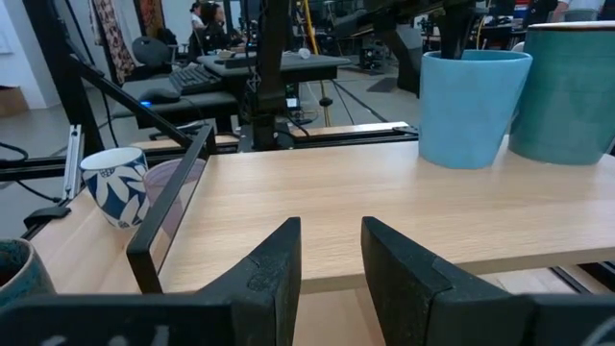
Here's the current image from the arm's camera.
1. In the direction the gripper is pointing, how far off is the green mug at (562, 129)?
A) 9 centimeters
B) 18 centimeters
B
2. how far left right up down to get on the teal mug at (24, 277)
A) right: 23 centimeters / down: 10 centimeters
B) right: 23 centimeters / up: 10 centimeters
C) left: 23 centimeters / up: 10 centimeters
D) left: 23 centimeters / down: 10 centimeters
D
3. How far am I from the blue mug at (113, 168), measured at the fingertips?
A) 93 centimeters
B) 138 centimeters
C) 63 centimeters
D) 42 centimeters
D
4. Question for the scene: gripper goes 6 centimeters ahead in its facing direction — is the teal mug at (24, 277) still beyond it?
A) No
B) Yes
B
